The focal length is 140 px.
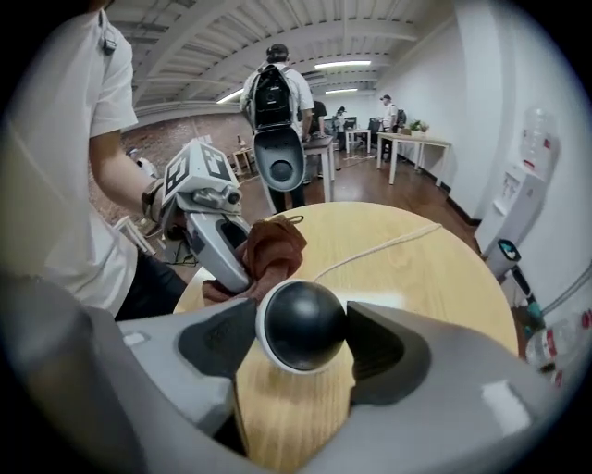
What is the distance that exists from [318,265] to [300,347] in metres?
0.17

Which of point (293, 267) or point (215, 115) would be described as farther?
point (215, 115)

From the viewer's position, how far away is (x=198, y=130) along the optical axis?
300.8cm

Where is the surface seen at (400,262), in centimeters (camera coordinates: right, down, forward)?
(17.9, 5.2, 21.3)

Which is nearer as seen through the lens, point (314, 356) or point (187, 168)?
point (314, 356)

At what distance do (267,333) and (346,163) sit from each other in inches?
143.02

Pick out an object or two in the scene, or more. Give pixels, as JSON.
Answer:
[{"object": "black backpack", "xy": [274, 93]}]

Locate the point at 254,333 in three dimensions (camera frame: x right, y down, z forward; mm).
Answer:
(-37, 83, 99)

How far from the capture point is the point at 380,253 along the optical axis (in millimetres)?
236

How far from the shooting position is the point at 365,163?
2.88 meters

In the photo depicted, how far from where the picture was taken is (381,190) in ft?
6.04

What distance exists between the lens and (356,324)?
92 millimetres

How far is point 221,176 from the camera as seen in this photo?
17.5 cm

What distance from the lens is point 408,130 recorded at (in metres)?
1.62

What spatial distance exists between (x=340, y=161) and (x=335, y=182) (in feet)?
4.58

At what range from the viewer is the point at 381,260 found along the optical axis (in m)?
0.23

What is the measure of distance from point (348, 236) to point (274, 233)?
0.633ft

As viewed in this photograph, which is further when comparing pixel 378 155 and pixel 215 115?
pixel 215 115
